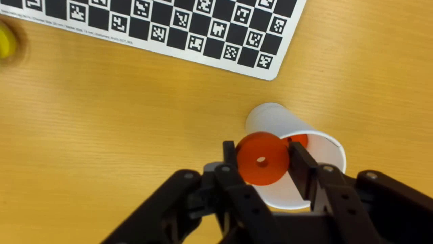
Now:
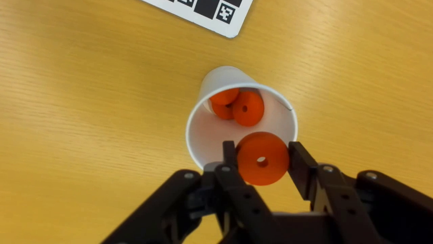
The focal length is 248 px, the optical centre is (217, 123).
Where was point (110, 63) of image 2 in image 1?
[168, 114]
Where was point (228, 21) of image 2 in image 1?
[267, 67]
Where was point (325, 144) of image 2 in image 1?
[366, 159]
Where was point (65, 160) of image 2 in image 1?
[133, 197]
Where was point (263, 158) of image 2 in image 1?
moved
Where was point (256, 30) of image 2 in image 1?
[292, 70]
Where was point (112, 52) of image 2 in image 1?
[170, 104]
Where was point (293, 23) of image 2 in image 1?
[325, 59]
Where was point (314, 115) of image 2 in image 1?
[352, 135]
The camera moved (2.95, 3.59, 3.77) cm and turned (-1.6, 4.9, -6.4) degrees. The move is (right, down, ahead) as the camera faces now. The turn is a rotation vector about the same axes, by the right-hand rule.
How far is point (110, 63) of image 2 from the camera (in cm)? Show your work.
Same point in image 1: (168, 114)
Lens distortion: small
Corrected for the turn = (168, 114) rotated by (1.6, -4.9, 6.4) degrees = (147, 100)
Disparity in x = 147 - 110 = 37 px
Pixels from centre = 147 - 217 = -70 px
Depth = (focal length · move right - pixels from centre · move ahead) / disparity = (248 · 2.95 - (-70) · 3.77) / 37 = (731.6 - (-263.9)) / 37 = 995.5 / 37 = 26.9 cm
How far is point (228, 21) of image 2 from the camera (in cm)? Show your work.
Same point in image 1: (267, 67)
Lens distortion: small
Corrected for the turn = (267, 67) rotated by (1.6, -4.9, 6.4) degrees = (252, 65)
Disparity in y = 65 - 21 = 44 px
Pixels from centre = 65 - 123 = -58 px
Depth = (focal length · move down - pixels from centre · move ahead) / disparity = (248 · 3.59 - (-58) · 3.77) / 44 = (890.32 - (-218.66)) / 44 = 1108.98 / 44 = 25.2 cm
